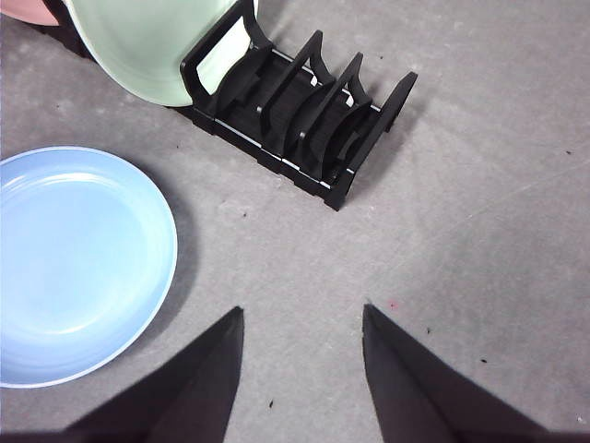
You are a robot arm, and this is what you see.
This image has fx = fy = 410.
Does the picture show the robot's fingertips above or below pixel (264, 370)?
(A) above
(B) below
A
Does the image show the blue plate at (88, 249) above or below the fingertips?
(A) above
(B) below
A
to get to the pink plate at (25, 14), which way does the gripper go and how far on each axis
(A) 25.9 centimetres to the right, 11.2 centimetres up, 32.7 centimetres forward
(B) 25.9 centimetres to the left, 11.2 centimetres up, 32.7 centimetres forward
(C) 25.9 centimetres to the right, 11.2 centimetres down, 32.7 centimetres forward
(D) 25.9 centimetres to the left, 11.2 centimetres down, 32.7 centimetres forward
B
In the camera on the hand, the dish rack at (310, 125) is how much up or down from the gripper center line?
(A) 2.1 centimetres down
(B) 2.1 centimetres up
B
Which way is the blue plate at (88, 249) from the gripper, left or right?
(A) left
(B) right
A
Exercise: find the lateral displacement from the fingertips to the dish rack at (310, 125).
0.6 centimetres to the right.
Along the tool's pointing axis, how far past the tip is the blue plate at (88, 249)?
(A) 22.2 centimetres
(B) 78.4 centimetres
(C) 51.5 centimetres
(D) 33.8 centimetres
A
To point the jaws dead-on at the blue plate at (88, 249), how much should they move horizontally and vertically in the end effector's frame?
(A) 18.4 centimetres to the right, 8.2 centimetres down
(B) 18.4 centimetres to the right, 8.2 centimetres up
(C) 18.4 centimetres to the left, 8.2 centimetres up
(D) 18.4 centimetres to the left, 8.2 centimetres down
D
